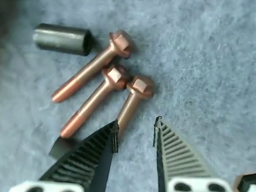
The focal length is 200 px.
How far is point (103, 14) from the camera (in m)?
0.141
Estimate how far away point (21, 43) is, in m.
0.156
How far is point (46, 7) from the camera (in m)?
0.147
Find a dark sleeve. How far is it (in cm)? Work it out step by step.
Pixel: (63, 40)
Edge pixels: (34, 34), (92, 43)
Size in the image = √((92 − 34)² + (43 − 34)²) = 59 px
Actual size ≈ 3.9 cm
Depth = focal length × actual size ÷ size in the image = 200 × 3.9 ÷ 59 = 13.2 cm
